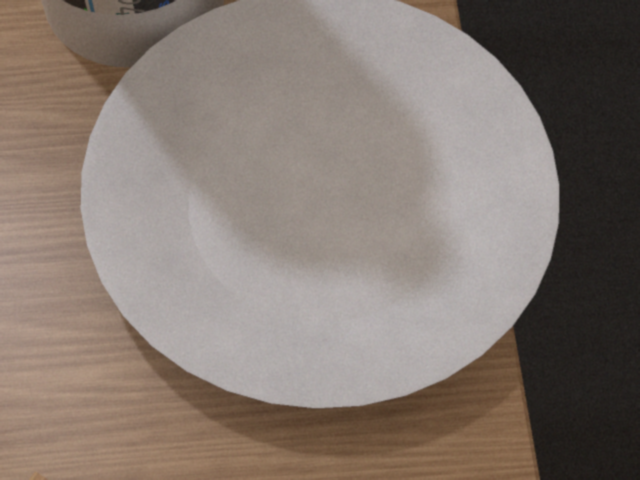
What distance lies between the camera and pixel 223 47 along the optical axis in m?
0.528

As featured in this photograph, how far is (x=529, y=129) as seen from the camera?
506 mm

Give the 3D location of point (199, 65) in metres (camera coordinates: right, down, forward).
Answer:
(-0.055, -0.079, 0.524)

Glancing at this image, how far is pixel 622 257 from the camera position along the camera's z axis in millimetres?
1444

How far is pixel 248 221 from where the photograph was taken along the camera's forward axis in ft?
1.649

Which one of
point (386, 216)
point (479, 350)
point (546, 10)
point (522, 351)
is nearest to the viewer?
point (479, 350)

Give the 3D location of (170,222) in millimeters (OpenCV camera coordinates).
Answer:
(-65, -8, 498)

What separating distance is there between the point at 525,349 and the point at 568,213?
0.652ft

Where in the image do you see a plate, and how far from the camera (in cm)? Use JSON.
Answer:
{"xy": [320, 199], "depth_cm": 50.8}

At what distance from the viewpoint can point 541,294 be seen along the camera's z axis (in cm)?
141.9

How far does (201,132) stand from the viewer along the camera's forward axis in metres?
0.520

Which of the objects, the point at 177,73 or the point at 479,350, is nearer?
the point at 479,350

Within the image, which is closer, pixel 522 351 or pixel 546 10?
pixel 522 351

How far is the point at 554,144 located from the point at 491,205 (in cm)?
104.7

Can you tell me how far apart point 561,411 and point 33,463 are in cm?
98.6

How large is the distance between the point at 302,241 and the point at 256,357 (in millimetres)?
61

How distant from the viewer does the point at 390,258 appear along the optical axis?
49.6 cm

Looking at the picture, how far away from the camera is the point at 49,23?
54.9 cm
